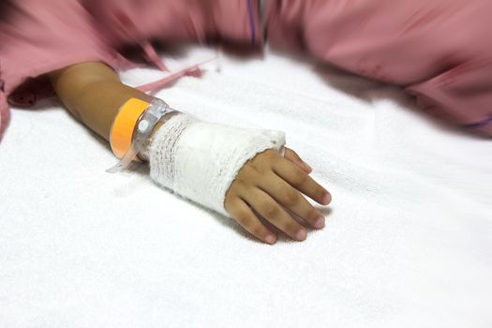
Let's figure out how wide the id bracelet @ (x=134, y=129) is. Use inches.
Roughly 1.1 in
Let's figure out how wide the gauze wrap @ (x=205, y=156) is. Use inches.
Roughly 2.4 in
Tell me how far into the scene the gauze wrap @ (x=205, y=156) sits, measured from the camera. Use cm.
Roughly 44.9 cm
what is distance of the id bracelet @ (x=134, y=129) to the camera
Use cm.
Roughly 48.1 cm
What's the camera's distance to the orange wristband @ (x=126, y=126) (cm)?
Roughly 48.3 cm
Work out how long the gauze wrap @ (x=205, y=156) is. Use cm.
Roughly 8.9 cm
